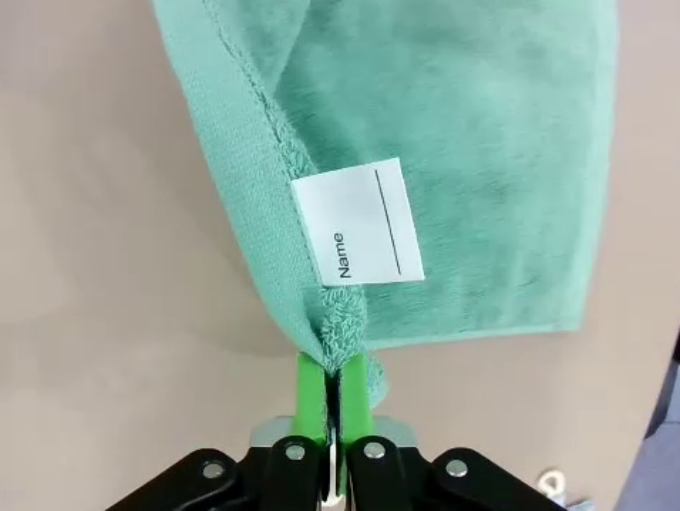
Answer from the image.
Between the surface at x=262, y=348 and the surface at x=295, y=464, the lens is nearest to the surface at x=295, y=464.
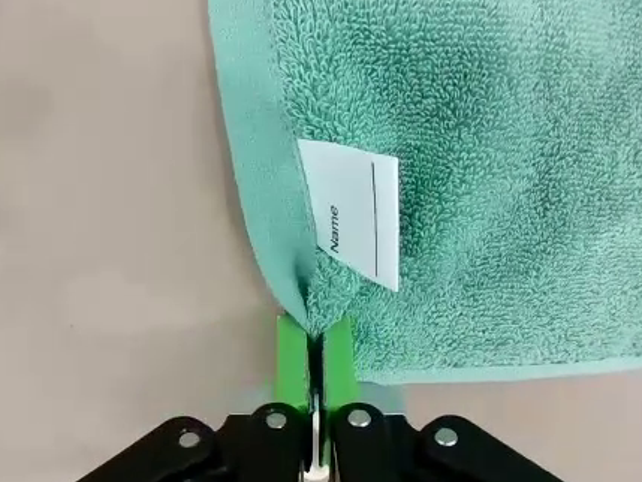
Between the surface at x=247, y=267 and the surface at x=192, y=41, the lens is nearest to the surface at x=192, y=41.
